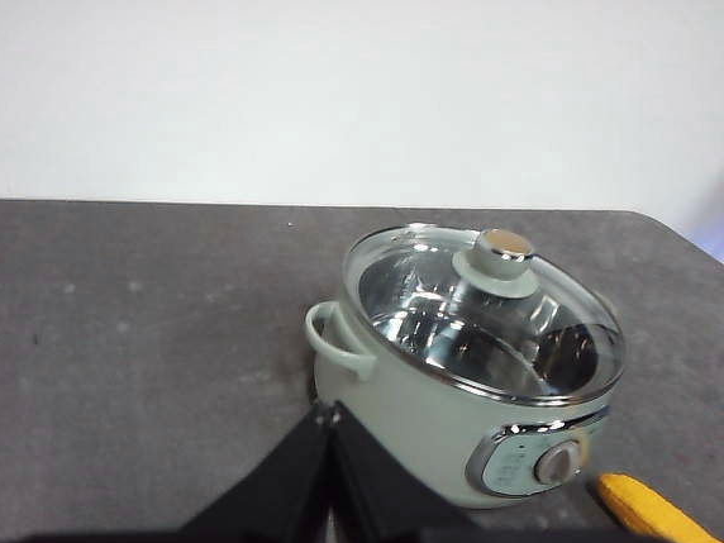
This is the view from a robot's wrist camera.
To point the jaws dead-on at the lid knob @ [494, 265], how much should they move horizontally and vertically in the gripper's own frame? Move 0.127 m to the right and 0.054 m down.
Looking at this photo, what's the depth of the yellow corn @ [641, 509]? It's 0.474 m away.
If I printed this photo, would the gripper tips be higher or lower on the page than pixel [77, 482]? In the photo, the gripper tips appear higher than pixel [77, 482].
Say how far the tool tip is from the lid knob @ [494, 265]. 0.338 m in a straight line.
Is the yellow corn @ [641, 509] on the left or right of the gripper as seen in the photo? Right, that's it.
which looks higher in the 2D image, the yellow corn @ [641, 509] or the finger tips The finger tips are higher in the 2D image.
